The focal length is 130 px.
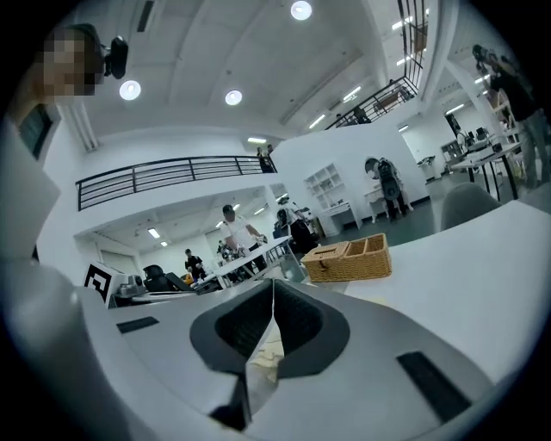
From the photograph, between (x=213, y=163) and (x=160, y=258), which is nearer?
(x=213, y=163)

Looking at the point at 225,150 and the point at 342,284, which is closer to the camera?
the point at 342,284

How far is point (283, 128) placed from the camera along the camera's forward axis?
6387 millimetres

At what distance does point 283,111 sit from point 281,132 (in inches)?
43.07

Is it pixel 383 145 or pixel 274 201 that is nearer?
pixel 383 145

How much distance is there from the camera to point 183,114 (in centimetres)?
308.8

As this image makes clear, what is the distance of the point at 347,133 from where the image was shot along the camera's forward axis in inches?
113.56

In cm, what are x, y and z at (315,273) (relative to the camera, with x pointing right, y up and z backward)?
(15.6, -21.8, -46.7)

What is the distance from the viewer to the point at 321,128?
22.146 ft

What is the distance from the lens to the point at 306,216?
400.2cm

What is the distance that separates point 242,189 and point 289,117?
5272 millimetres

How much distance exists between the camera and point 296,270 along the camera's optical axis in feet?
7.822

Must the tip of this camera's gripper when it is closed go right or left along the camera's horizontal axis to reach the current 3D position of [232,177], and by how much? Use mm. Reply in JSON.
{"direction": "left", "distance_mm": 1236}

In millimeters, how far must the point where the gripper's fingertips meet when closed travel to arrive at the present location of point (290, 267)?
2719

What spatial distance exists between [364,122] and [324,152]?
2.693m

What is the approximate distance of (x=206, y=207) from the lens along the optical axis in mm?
3842

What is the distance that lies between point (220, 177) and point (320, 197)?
3.014 metres

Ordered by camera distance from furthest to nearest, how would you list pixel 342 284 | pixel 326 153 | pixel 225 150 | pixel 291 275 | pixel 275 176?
1. pixel 275 176
2. pixel 225 150
3. pixel 326 153
4. pixel 291 275
5. pixel 342 284

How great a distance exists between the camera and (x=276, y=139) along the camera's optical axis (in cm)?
595.1

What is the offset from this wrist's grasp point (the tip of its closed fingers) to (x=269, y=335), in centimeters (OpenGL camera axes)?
(-1.0, -28.3, -18.6)

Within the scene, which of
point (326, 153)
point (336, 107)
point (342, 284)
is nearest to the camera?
point (342, 284)

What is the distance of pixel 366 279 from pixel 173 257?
7.757m

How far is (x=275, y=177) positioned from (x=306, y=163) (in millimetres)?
1290

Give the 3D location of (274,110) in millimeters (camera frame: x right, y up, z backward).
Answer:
(-44, 5262, -5352)

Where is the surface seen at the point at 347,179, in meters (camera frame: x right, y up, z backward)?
(1.973, 1.027, -3.205)

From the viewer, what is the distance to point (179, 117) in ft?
9.808

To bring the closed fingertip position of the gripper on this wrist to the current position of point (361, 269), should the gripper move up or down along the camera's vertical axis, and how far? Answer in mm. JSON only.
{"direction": "down", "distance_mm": 110}
